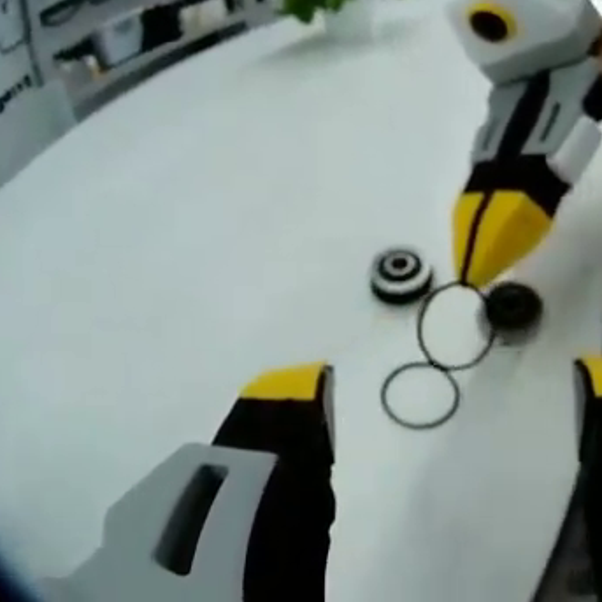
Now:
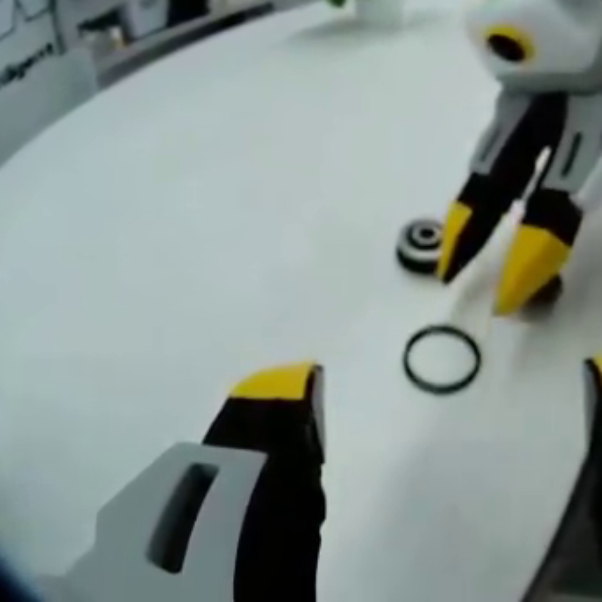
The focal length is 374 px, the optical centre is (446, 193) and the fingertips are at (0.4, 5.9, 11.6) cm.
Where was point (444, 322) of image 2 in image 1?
[422, 357]
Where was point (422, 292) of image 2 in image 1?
[398, 326]
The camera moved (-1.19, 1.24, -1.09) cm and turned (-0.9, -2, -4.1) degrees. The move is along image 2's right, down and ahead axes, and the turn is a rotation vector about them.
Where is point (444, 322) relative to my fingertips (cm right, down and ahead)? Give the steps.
Match in image 1: (422, 357)
Lens distortion: too large to triangulate
Depth by eye ≈ 22.7 cm
Right of the camera ≈ -0.1 cm
Down from the camera ≈ 8.2 cm
From the fingertips = (right, down, depth) - fingertips = (-0.1, 8.2, 22.7) - (0.4, 5.9, 11.6) = (-0.5, 2.3, 11.1) cm
Would closing now pinch that exact spot? no
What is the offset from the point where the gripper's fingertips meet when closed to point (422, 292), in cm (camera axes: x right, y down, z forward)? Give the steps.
Match in image 1: (398, 326)
Lens distortion: too large to triangulate
Depth by eye ≈ 24.6 cm
Right of the camera ≈ -1.7 cm
Down from the camera ≈ 6.7 cm
From the fingertips = (right, down, depth) - fingertips = (-1.7, 6.7, 24.6) - (0.4, 5.9, 11.6) = (-2.1, 0.8, 13.0) cm
Would closing now pinch that exact spot? no
